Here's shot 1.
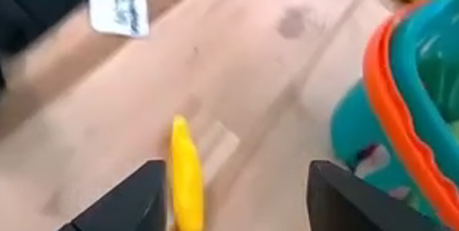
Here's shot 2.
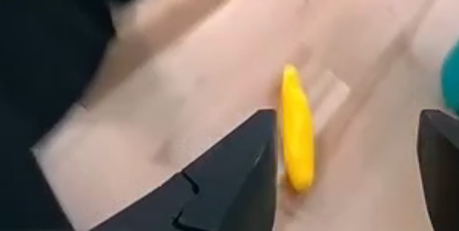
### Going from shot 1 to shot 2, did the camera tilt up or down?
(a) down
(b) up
a

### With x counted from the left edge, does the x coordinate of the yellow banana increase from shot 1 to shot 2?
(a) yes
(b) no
a

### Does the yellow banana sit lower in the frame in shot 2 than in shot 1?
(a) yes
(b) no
b

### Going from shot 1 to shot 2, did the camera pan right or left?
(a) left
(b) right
a

